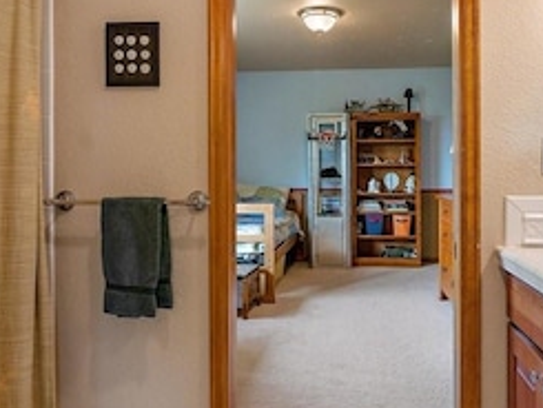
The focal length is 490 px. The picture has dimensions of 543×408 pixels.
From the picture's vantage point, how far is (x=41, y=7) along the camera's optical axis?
163cm

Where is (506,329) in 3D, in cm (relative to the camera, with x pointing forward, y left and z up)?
(144, -74, -38)

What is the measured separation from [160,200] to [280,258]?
345 centimetres

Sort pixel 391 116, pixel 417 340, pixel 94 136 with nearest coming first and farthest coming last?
pixel 94 136, pixel 417 340, pixel 391 116

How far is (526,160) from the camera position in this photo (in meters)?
1.41

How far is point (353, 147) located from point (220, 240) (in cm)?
445

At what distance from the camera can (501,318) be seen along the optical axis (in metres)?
1.44

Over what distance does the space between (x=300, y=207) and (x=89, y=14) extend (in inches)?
183

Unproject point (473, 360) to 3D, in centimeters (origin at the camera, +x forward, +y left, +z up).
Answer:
(146, -64, -48)

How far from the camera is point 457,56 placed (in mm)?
1468

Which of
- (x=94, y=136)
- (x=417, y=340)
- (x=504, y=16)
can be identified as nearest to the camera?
(x=504, y=16)

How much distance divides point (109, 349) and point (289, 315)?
2.33 m

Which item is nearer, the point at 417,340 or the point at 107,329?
the point at 107,329

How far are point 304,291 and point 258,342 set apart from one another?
55.7 inches

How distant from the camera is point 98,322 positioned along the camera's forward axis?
171 centimetres

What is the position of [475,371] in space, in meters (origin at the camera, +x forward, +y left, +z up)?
(1.46, -0.64, -0.51)

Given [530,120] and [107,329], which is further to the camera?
[107,329]

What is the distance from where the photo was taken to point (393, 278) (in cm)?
507

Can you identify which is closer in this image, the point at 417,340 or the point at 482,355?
the point at 482,355

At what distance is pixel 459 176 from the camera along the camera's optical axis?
146 centimetres

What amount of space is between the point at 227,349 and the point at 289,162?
4783mm

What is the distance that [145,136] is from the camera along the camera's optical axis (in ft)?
5.42

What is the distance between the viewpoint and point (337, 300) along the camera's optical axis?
4.29 meters
